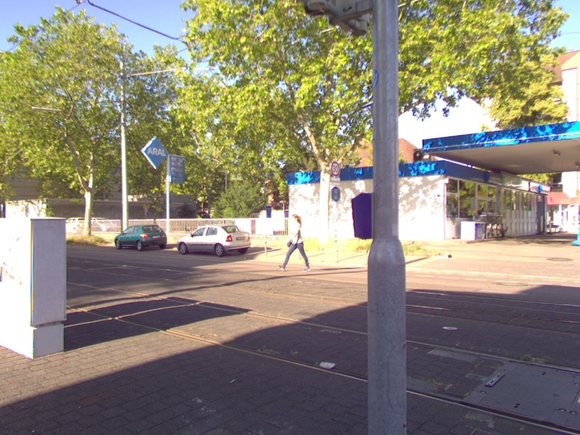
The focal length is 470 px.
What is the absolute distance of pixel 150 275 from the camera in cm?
1169

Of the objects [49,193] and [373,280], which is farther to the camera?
[49,193]

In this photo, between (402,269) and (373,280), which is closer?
(373,280)

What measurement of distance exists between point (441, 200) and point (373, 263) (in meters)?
7.82

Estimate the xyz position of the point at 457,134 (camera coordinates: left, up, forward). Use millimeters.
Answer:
(-7904, 3796, 22602)

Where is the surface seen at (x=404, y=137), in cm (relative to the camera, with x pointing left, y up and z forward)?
(-47, 32, 196)

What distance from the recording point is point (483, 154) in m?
24.9

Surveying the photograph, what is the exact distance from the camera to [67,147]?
1316 inches

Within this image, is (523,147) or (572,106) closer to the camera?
(523,147)

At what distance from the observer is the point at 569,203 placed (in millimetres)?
49592

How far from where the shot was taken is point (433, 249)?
2078 centimetres

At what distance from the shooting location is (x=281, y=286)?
31.6 feet

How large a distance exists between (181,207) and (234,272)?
4572 centimetres

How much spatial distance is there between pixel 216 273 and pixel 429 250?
10.4m

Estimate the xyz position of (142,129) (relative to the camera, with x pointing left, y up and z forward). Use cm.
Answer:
(1218, 708, 3792)

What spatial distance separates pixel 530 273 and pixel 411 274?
11.1ft

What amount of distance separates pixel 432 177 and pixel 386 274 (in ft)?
37.4

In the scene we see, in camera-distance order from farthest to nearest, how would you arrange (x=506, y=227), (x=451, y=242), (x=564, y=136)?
(x=506, y=227) > (x=451, y=242) > (x=564, y=136)

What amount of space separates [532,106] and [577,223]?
1322 cm

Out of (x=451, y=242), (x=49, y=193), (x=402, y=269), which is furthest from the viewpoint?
(x=49, y=193)

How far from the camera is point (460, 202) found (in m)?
25.0

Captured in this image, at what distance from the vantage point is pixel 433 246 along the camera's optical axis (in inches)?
859

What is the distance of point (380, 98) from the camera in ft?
6.16
